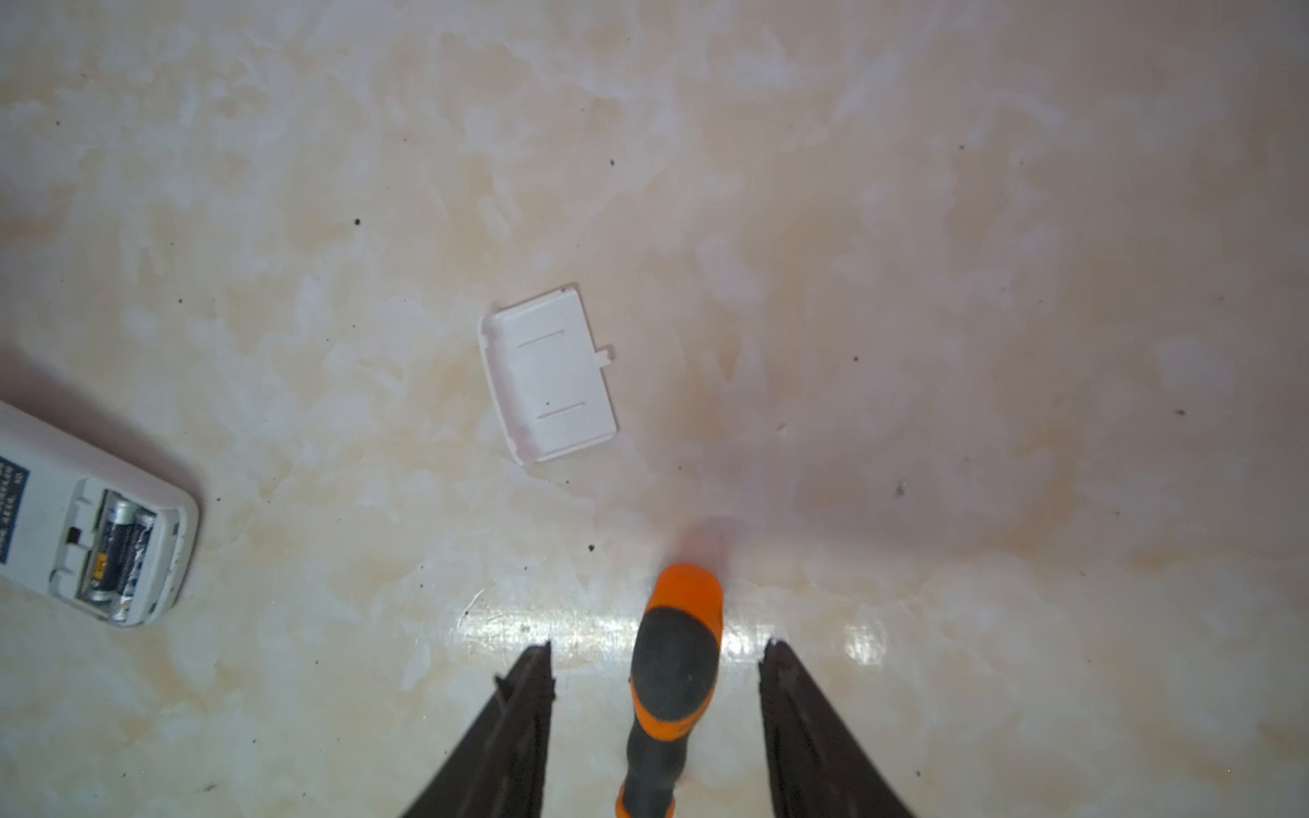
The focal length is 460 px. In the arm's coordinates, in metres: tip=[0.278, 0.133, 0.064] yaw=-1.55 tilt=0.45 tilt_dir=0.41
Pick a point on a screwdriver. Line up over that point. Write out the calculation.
Screwdriver: at (679, 634)
Going straight down, the gripper lands at: (670, 586)
Gap right in the image ≈ 0.004 m
Gap up in the image ≈ -0.009 m
Image right, in the arm's axes = (cos(yaw), sin(yaw)) = (cos(-1.55), sin(-1.55)) = (0.021, -1.000)
Image up, in the arm's axes = (-sin(yaw), cos(yaw)) = (1.000, 0.021)
Move = gap right × image right + gap up × image up = 0.004 × (0.021, -1.000) + (-0.009) × (1.000, 0.021) = (-0.009, -0.004) m
Target = tip + move = (0.278, 0.133) + (-0.009, -0.004) = (0.269, 0.129) m
Distance to move = √((-0.009)² + (-0.004)²) = 0.010 m
Already lined up (within 0.02 m)? 0.010 < 0.02, so yes
